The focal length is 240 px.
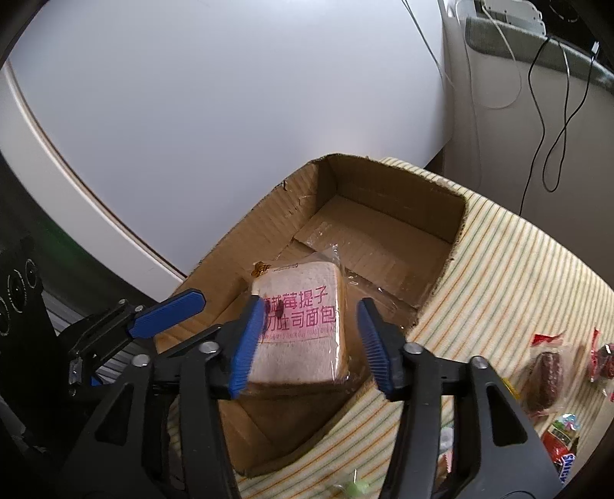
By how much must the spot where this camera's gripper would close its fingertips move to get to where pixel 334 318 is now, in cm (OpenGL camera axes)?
(1.7, -1.6, -2.9)

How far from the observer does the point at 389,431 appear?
0.413 feet

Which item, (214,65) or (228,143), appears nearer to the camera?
(214,65)

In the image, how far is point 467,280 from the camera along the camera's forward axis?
174 mm

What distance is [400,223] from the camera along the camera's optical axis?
23.0 centimetres

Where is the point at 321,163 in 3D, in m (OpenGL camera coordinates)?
(0.014, 0.086, -0.249)

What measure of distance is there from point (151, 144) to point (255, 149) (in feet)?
0.332

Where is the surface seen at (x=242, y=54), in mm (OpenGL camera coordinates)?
(-59, 166, -154)

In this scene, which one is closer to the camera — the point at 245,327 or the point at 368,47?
the point at 245,327

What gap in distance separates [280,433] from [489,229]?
27.1cm

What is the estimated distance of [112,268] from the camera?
0.162 m

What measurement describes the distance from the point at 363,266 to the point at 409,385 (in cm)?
15.6

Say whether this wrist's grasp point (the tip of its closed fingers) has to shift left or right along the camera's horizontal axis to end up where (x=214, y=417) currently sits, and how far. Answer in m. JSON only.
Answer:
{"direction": "left", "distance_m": 0.026}

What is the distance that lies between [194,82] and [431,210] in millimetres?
232

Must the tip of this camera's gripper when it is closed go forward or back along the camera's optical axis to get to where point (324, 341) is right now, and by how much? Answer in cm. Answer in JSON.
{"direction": "forward", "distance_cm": 2.2}

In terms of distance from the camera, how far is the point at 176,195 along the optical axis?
0.618ft

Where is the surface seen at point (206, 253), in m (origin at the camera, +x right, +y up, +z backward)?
(-0.109, -0.012, -0.237)

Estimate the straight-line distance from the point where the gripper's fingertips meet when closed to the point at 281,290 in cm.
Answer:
6.0

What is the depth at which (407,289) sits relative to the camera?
18.6 cm

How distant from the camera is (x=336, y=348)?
14.6cm

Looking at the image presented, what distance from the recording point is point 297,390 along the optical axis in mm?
148

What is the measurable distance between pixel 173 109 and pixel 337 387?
0.813 feet

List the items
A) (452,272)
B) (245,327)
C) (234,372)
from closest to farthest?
(234,372)
(245,327)
(452,272)

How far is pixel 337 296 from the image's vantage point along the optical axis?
0.166 metres

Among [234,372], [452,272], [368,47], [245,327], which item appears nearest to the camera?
[234,372]

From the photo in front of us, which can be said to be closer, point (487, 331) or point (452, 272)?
point (487, 331)

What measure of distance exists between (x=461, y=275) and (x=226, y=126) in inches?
9.84
